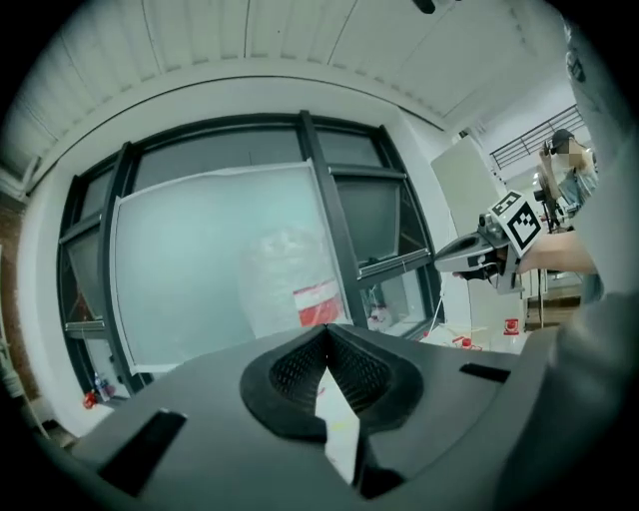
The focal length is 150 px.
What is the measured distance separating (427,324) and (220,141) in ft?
8.09

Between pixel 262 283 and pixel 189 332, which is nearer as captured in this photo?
pixel 262 283

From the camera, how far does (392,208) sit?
139.0 centimetres

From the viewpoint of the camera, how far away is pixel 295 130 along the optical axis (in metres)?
1.17

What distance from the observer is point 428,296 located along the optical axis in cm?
129.4

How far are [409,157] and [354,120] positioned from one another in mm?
673

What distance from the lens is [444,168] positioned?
92.5 centimetres

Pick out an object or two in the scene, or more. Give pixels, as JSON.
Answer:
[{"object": "bottle", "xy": [100, 383]}]

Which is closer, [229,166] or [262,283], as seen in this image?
[262,283]

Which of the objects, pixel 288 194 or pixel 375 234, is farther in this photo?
pixel 375 234

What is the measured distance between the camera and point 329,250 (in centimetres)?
100.7

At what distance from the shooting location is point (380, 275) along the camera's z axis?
101.4 cm

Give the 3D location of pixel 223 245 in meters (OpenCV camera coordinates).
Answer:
(-0.592, -0.053, 0.819)

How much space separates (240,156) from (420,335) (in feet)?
7.09

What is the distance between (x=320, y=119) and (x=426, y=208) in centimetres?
128.6

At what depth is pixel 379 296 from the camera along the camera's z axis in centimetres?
164.6

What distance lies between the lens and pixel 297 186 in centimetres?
101.8

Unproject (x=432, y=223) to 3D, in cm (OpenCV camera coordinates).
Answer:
(101.2, -27.9, 116.9)
